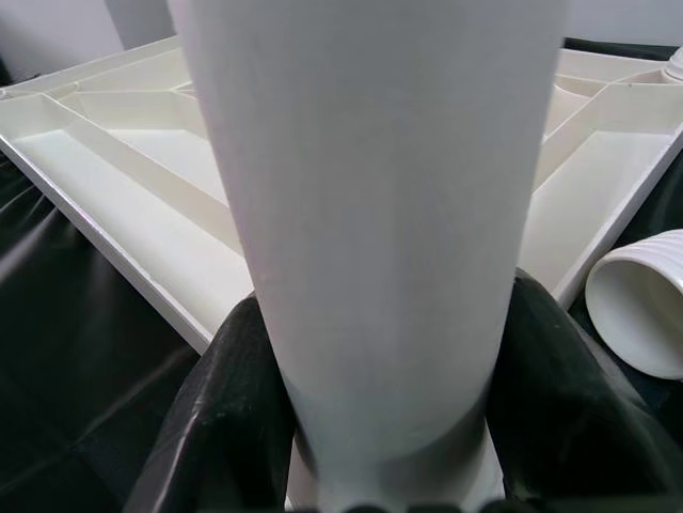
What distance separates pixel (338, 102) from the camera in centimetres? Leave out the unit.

4.9

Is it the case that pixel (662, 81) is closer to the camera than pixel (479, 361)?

Nope.

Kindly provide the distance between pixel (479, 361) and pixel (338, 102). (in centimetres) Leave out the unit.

3.9

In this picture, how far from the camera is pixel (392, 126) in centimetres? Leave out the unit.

5.0

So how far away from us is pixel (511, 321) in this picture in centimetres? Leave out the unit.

6.4

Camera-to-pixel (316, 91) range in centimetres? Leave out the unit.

4.9

